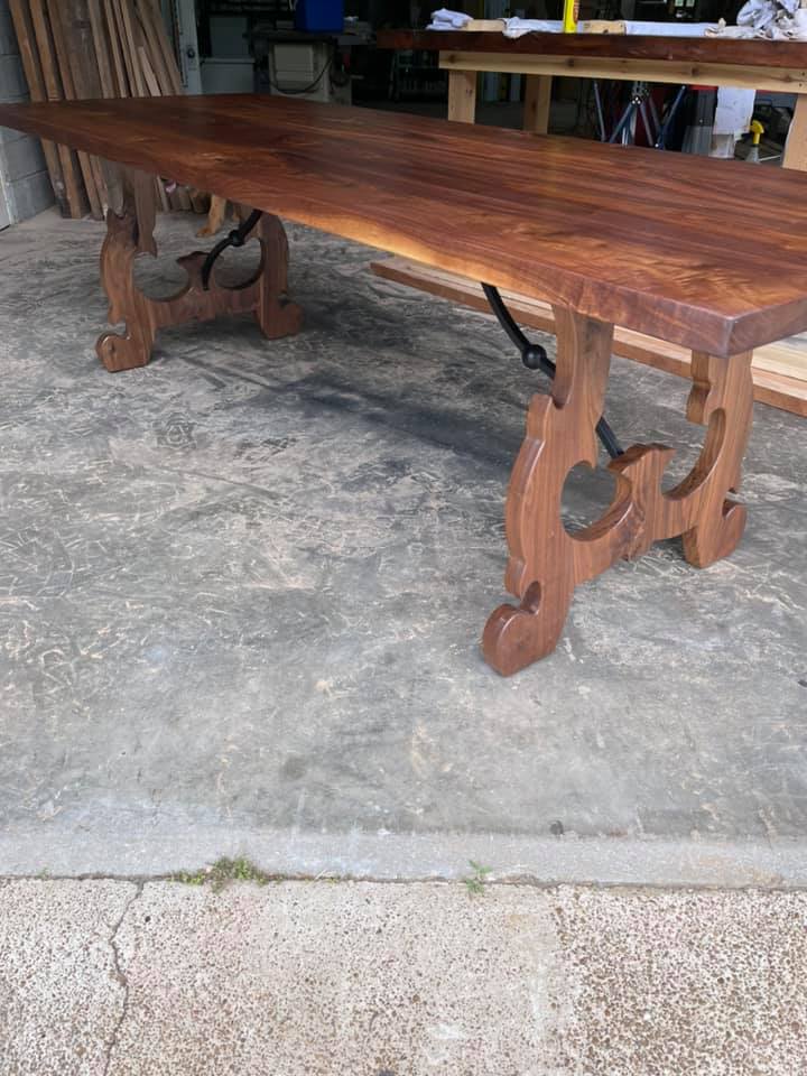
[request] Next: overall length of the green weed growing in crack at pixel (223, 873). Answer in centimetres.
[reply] 15.0 cm
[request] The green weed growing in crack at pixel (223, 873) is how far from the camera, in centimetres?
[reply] 224.4 cm
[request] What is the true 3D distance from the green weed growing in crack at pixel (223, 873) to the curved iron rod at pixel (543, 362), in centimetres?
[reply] 119.6 cm
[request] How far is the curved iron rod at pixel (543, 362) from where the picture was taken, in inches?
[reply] 113.3 in
